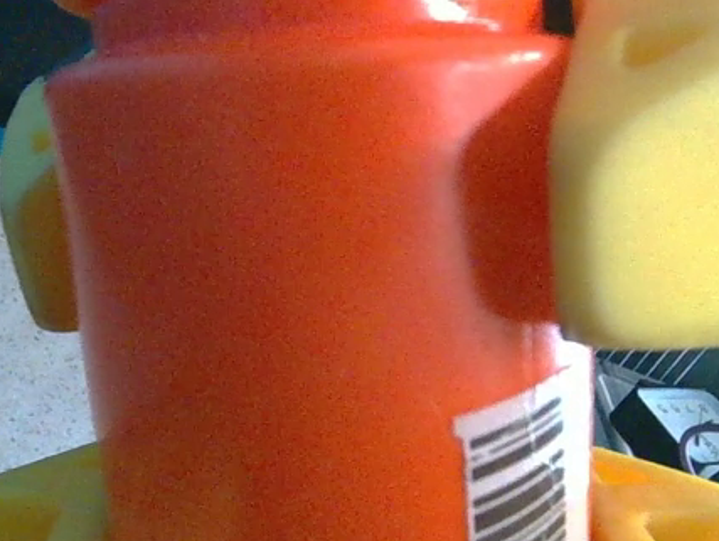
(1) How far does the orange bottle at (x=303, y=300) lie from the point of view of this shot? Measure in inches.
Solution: 1.8 in.
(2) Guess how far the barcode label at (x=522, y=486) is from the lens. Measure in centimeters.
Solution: 5.3 cm.
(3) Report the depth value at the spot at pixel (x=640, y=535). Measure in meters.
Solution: 0.064 m.
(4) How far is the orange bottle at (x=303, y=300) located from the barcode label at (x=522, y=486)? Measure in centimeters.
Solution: 2.4 cm.
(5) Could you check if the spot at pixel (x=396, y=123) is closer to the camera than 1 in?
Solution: No.
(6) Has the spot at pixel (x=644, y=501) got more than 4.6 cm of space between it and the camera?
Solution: Yes.
